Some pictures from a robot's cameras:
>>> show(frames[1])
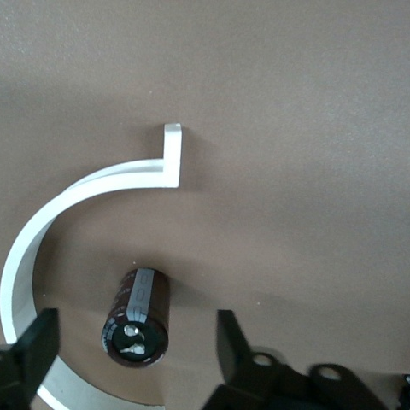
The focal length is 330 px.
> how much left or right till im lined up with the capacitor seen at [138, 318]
2 millimetres right
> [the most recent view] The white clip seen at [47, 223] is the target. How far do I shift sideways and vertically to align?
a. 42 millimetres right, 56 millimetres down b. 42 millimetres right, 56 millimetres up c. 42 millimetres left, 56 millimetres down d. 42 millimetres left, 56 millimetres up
d
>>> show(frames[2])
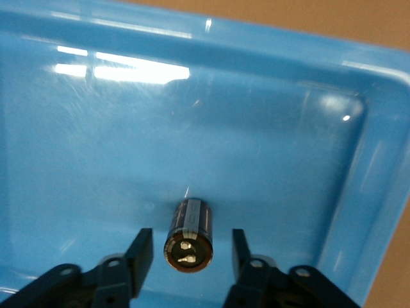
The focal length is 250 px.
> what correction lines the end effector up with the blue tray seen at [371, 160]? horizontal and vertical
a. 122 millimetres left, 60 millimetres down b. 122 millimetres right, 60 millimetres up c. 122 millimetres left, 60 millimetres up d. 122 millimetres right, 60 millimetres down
b
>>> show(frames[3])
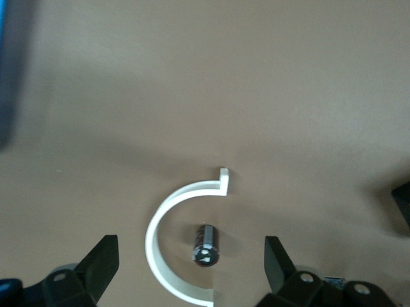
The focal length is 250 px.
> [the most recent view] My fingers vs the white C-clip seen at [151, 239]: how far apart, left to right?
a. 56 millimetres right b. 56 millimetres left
b
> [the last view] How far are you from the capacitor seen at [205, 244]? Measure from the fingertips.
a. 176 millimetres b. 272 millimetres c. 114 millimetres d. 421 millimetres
c
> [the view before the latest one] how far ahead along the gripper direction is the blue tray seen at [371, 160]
8 millimetres
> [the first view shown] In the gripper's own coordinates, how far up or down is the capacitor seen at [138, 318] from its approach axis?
17 millimetres up
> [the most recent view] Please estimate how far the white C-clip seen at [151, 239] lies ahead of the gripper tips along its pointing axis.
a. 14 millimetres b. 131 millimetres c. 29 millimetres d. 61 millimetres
b
